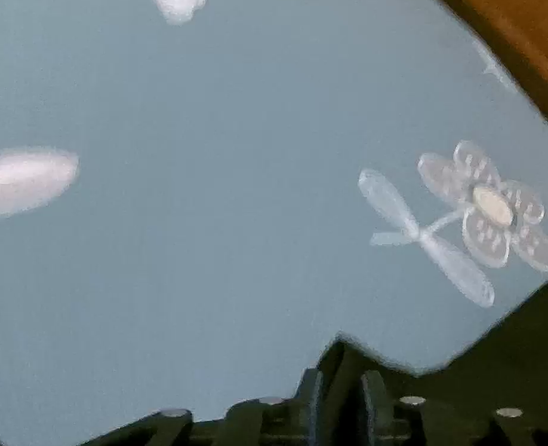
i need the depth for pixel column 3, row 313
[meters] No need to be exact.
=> Approximately 0.17 metres
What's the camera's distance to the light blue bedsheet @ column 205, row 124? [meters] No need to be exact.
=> Approximately 0.29 metres
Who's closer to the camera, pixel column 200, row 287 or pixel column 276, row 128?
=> Pixel column 200, row 287
